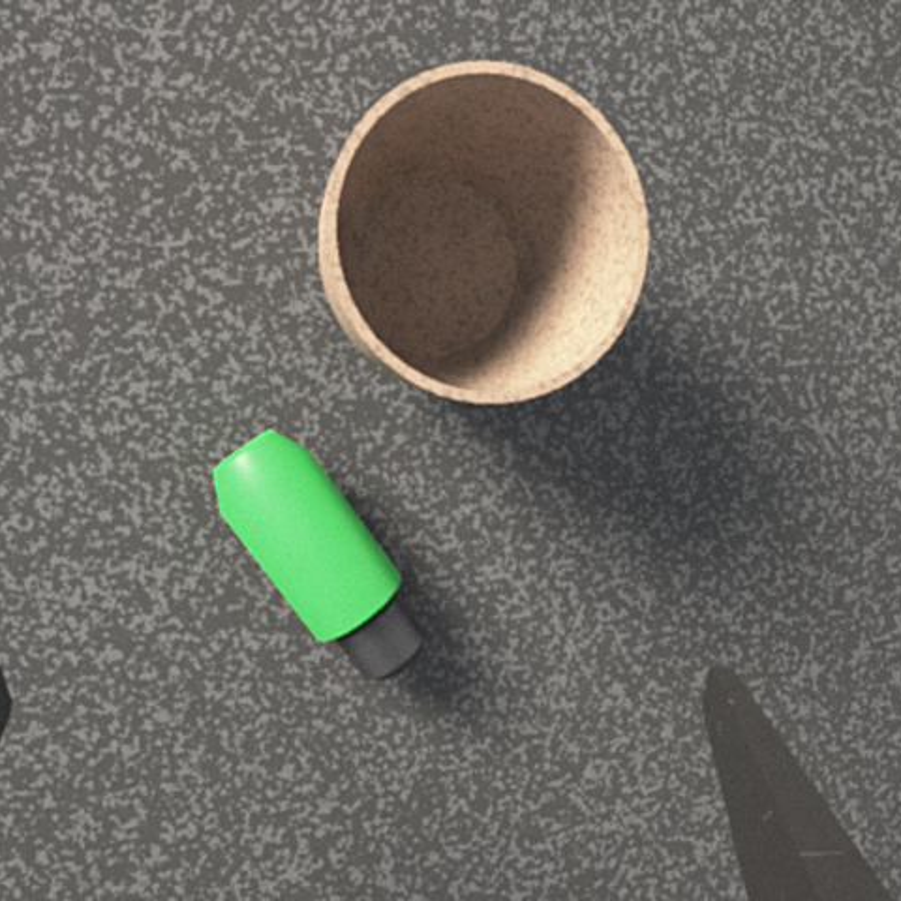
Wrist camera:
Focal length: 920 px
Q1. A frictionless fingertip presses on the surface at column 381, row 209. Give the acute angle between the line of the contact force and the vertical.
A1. around 0 deg

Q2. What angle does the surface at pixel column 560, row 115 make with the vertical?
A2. around 1 deg

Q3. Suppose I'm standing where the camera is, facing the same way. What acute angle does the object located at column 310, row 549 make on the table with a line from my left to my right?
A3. around 55 deg

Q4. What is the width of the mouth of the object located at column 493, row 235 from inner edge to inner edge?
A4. around 2 inches

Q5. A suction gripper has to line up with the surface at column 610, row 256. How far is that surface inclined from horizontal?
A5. around 87 deg

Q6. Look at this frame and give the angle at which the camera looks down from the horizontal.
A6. around 76 deg

